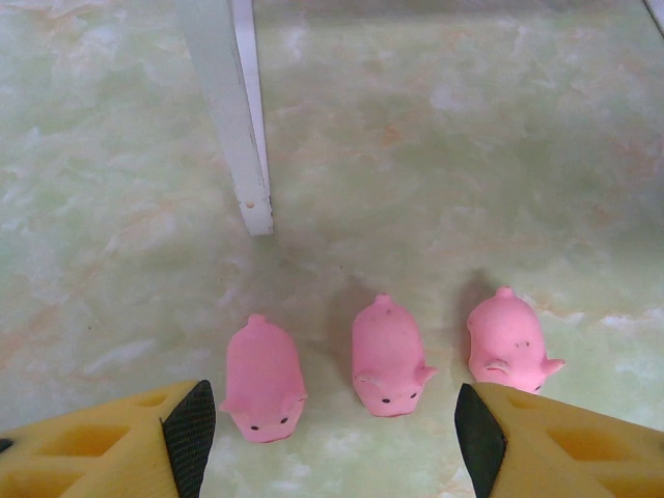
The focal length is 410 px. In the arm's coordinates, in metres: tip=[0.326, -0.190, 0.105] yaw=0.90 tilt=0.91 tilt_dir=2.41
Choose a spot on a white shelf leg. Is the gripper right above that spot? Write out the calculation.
White shelf leg: at (226, 66)
Going straight down, the gripper lands at: (319, 396)
Offset right in the picture ≈ -0.031 m
Offset up in the picture ≈ 0.073 m
Picture right, in the arm's axes = (cos(yaw), sin(yaw)) = (cos(0.90), sin(0.90)) = (0.622, 0.783)
Picture up, in the arm's axes = (-sin(yaw), cos(yaw)) = (-0.783, 0.622)
Move = offset right × picture right + offset up × picture up = -0.031 × (0.622, 0.783) + 0.073 × (-0.783, 0.622) = (-0.076, 0.021) m
Goal = tip + move = (0.326, -0.190) + (-0.076, 0.021) = (0.250, -0.169) m
Length of the move = √((-0.076)² + 0.021²) = 0.079 m
Lined up (within 0.02 m)? 0.079 ≥ 0.02, so no
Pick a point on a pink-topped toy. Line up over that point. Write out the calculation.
Pink-topped toy: at (266, 394)
Going straight down, the gripper lands at: (319, 396)
Offset right in the picture ≈ -0.021 m
Offset up in the picture ≈ -0.001 m
Picture right, in the arm's axes = (cos(yaw), sin(yaw)) = (cos(0.90), sin(0.90)) = (0.622, 0.783)
Picture up, in the arm's axes = (-sin(yaw), cos(yaw)) = (-0.783, 0.622)
Move = offset right × picture right + offset up × picture up = -0.021 × (0.622, 0.783) + (-0.001) × (-0.783, 0.622) = (-0.012, -0.017) m
Goal = tip + move = (0.326, -0.190) + (-0.012, -0.017) = (0.314, -0.207) m
Length of the move = √((-0.012)² + (-0.017)²) = 0.021 m
Lined up before the move (within 0.02 m)? 0.021 ≥ 0.02, so no
